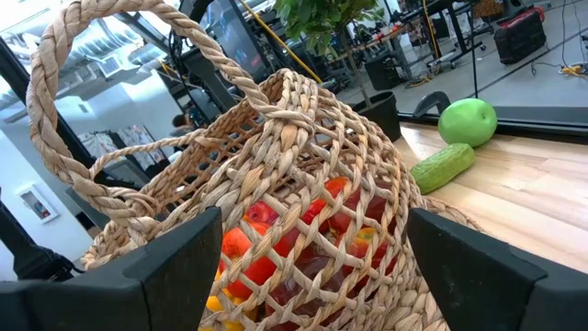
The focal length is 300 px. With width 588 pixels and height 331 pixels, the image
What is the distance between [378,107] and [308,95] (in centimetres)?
45.8

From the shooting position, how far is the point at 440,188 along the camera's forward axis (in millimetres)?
440

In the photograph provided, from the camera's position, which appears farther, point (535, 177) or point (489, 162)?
point (489, 162)

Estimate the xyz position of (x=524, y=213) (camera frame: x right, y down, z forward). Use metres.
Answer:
(0.254, 0.051, 0.321)

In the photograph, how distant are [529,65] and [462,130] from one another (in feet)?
12.705

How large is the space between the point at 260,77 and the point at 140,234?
1.081 meters

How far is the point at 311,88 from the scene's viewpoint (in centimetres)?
25.4

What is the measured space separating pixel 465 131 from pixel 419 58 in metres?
4.861

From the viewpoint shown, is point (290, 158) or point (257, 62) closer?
point (290, 158)

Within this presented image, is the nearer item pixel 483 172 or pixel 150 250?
pixel 150 250

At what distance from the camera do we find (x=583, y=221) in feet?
0.919

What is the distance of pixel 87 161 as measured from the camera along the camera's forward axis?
665 mm

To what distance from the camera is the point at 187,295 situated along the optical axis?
0.075 meters

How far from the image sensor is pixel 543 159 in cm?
38.7

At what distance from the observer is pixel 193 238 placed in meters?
0.078

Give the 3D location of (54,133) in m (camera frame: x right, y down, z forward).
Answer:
(-0.105, -0.015, 0.131)

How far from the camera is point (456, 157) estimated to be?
17.35 inches
